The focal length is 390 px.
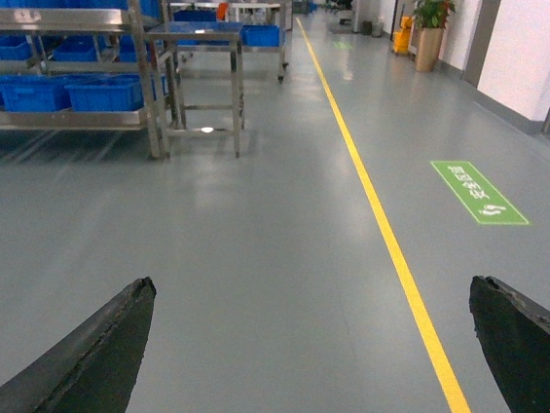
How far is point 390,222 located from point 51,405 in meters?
2.009

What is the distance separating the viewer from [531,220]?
6.623 ft

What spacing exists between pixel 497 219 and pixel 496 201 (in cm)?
22.4

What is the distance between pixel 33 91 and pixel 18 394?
270.4cm

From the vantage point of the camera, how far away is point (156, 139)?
8.271ft

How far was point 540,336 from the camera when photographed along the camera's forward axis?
7.8 cm

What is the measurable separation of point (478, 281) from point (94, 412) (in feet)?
0.302

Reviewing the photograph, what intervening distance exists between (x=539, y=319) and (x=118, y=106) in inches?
98.03

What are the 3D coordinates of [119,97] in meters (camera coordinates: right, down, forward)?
(-0.906, -0.631, 2.267)

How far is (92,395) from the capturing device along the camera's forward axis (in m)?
0.073

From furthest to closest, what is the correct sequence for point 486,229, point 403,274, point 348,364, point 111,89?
point 111,89
point 486,229
point 403,274
point 348,364

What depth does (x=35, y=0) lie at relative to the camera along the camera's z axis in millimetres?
2116

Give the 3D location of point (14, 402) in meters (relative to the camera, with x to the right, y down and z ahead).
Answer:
(-0.041, 0.031, 0.061)

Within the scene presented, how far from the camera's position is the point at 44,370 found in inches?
2.66

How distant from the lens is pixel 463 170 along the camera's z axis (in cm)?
252.0

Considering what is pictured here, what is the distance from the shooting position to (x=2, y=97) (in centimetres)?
246.0

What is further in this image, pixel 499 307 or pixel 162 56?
pixel 162 56

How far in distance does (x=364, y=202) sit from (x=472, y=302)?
2088 mm

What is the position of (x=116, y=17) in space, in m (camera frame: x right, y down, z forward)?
(-0.832, -0.993, 2.039)

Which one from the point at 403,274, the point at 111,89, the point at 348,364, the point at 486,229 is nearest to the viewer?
the point at 348,364

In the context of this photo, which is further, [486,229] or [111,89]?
[111,89]

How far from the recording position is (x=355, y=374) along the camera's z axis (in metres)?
1.217

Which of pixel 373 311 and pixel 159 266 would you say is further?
pixel 159 266
